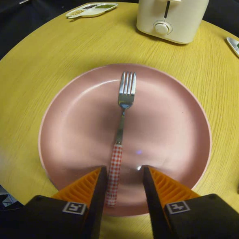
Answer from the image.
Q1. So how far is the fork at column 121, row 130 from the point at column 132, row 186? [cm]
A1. roughly 7.7 centimeters

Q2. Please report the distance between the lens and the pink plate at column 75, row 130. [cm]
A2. I'd say 15.9 centimeters.

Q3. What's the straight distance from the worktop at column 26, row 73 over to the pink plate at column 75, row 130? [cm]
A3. It's about 19.1 centimeters.

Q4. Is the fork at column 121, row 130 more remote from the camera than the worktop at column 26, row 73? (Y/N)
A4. N.

